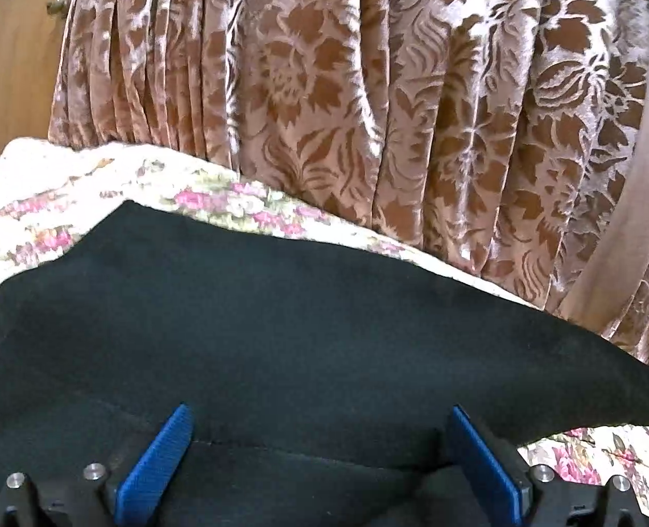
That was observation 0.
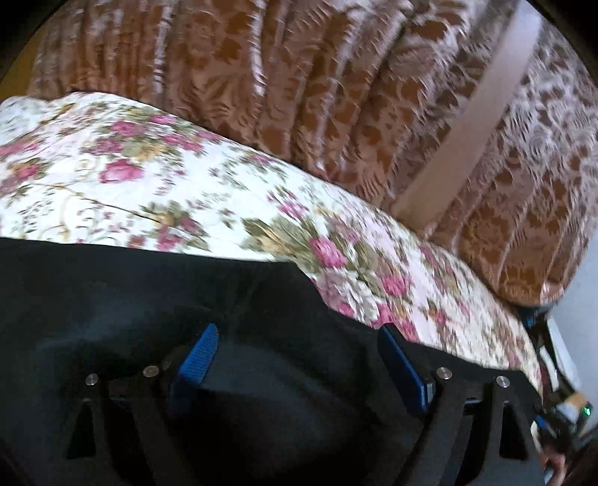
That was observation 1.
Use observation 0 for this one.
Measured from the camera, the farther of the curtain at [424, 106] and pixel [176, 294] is the curtain at [424, 106].
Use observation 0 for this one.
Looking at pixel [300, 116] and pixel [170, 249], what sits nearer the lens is pixel [170, 249].
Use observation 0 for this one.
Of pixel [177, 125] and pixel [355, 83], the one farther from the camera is pixel [177, 125].
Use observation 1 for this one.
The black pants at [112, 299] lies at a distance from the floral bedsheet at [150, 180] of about 6.3 inches.
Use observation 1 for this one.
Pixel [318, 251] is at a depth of 9.6 inches.
